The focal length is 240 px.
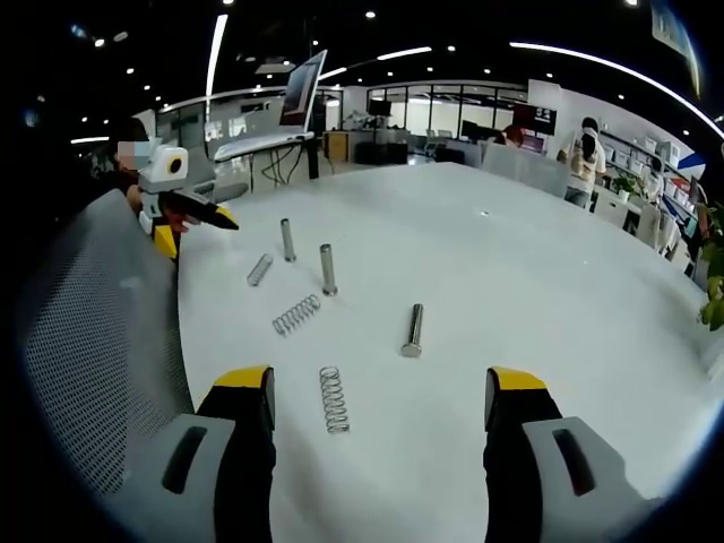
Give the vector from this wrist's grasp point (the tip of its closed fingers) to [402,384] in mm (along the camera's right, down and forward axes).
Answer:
(20, 29, 44)

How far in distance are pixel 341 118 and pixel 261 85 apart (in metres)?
2.184

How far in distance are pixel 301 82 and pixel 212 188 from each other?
179.0 centimetres

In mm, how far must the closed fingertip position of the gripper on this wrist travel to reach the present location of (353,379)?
57

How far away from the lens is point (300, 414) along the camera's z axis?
14.4 cm

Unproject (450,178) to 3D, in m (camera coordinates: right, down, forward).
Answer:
(0.283, -0.319, 0.784)

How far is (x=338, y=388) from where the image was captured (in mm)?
165

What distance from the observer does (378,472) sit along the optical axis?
0.363 ft

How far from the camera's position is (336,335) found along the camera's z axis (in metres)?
0.211

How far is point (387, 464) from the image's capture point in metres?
0.115

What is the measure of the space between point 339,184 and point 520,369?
620 mm

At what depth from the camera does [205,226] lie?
42.2 cm

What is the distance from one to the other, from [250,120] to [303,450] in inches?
238.30

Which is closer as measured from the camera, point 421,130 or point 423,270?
point 423,270

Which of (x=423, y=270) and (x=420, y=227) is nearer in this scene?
(x=423, y=270)

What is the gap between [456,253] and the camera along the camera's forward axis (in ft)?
1.108

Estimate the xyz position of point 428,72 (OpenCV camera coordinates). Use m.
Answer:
(1.332, -4.578, 4.159)

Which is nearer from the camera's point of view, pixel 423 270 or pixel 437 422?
pixel 437 422

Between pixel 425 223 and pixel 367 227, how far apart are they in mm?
111

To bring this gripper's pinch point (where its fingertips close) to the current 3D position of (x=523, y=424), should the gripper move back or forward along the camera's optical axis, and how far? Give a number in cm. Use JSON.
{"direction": "back", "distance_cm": 7.9}

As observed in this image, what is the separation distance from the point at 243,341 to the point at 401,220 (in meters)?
0.339

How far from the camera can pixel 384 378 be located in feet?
0.572

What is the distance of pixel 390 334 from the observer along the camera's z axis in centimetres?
21.3

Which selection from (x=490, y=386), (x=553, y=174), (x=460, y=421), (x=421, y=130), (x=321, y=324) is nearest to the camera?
(x=490, y=386)

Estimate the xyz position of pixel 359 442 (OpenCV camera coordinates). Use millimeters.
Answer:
(-8, 117, 129)

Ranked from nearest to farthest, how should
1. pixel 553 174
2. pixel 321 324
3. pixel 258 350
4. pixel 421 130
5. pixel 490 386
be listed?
1. pixel 490 386
2. pixel 258 350
3. pixel 321 324
4. pixel 553 174
5. pixel 421 130

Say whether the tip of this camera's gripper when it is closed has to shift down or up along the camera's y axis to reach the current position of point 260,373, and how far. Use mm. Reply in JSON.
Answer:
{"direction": "up", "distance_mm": 20}
